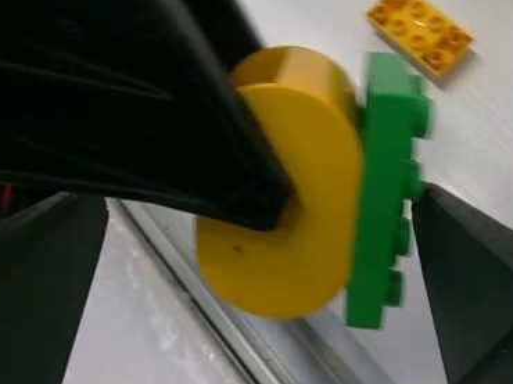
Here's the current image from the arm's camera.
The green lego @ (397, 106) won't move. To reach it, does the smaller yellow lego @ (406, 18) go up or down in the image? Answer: down
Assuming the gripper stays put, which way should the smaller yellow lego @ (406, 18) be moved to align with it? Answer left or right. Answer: left
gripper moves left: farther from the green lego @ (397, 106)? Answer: yes
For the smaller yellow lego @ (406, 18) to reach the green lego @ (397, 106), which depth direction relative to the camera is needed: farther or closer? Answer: closer
